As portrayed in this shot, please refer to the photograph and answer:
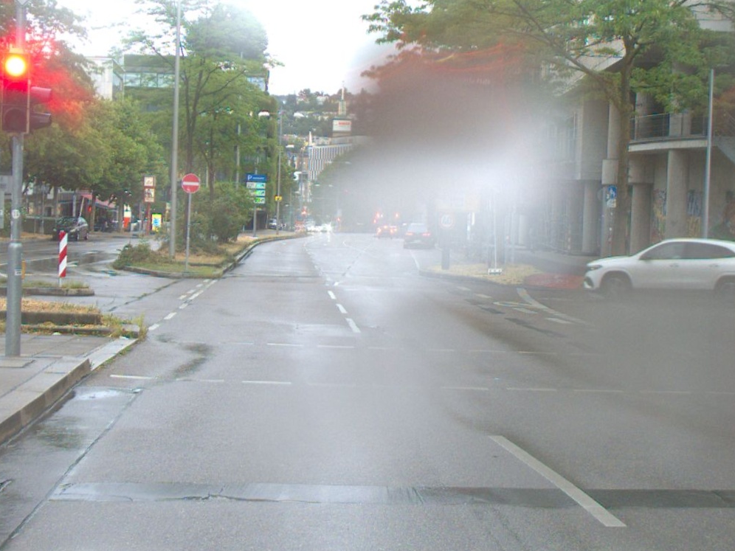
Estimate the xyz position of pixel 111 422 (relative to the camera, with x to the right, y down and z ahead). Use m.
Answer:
(-2.08, 1.13, 9.60)

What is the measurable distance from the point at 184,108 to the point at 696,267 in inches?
1126

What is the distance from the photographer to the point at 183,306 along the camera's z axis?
927 inches

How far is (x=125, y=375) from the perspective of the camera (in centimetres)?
1229

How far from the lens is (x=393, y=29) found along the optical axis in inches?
1809

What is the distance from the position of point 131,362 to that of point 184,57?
36.3 m

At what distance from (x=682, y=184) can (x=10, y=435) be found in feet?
134

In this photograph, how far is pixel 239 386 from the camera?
471 inches

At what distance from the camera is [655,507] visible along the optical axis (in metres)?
6.99

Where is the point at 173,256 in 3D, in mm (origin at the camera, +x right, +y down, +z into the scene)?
(-7249, -678, 44330)

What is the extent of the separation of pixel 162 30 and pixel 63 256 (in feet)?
70.8

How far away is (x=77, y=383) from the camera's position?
11.5m

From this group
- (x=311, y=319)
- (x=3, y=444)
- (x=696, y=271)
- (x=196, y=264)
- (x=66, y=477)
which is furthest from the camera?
(x=196, y=264)

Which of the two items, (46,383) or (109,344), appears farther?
(109,344)

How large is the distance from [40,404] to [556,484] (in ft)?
14.6

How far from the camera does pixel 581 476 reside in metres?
7.78

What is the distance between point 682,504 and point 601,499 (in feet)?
1.52

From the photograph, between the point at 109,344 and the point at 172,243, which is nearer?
the point at 109,344

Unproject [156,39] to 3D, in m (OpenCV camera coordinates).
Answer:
(-8.29, -8.86, 46.31)

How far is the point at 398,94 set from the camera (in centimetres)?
4169

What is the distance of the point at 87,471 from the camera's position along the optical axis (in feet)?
25.4

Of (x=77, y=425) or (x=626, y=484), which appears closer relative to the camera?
(x=626, y=484)

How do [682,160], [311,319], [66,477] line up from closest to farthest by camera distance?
[66,477], [311,319], [682,160]
